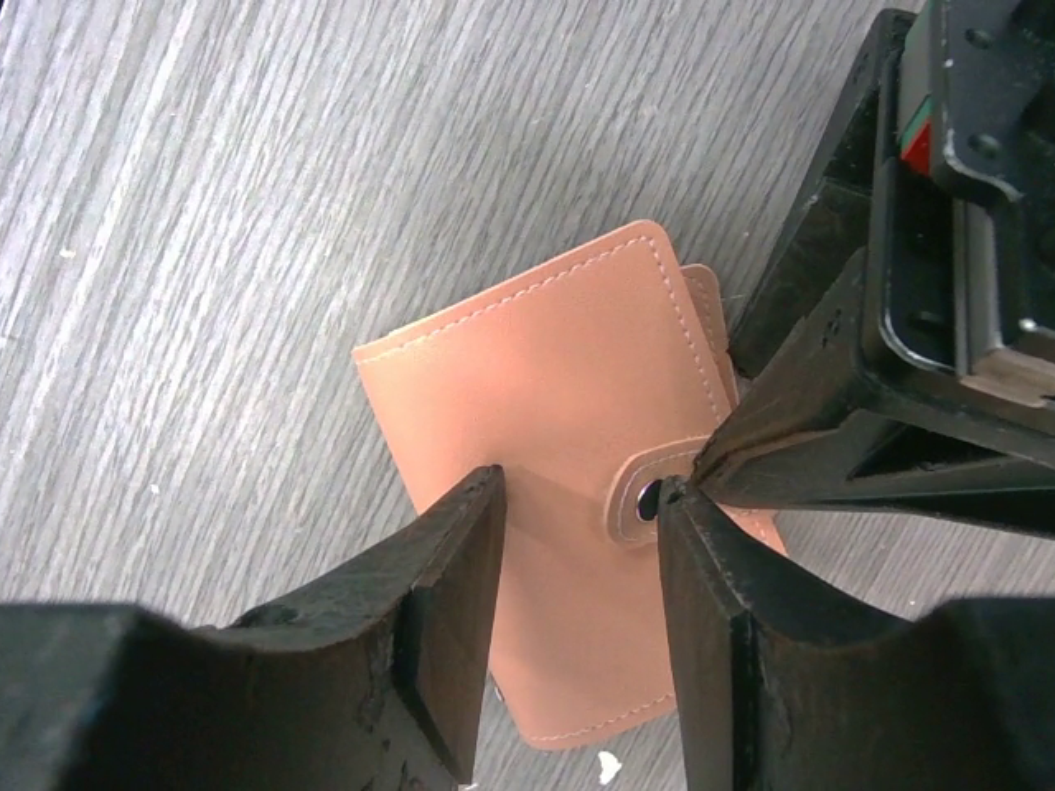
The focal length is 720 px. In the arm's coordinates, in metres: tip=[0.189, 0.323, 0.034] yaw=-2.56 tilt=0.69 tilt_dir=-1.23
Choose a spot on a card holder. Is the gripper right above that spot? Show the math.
Card holder: pixel (561, 379)
Going straight down, the gripper lands at: (575, 490)
Error right in the picture ≈ -0.003 m
Error up in the picture ≈ 0.023 m
Picture right, in the arm's axes = (cos(yaw), sin(yaw)) = (cos(-2.56), sin(-2.56)) = (-0.836, -0.549)
Picture up, in the arm's axes = (-sin(yaw), cos(yaw)) = (0.549, -0.836)
Move = error right × picture right + error up × picture up = -0.003 × (-0.836, -0.549) + 0.023 × (0.549, -0.836) = (0.015, -0.018) m
Target = tip + move = (0.189, 0.323) + (0.015, -0.018) = (0.204, 0.305) m
Distance to move = √(0.015² + (-0.018)²) = 0.023 m
Lined up (within 0.02 m)? 0.023 ≥ 0.02, so no
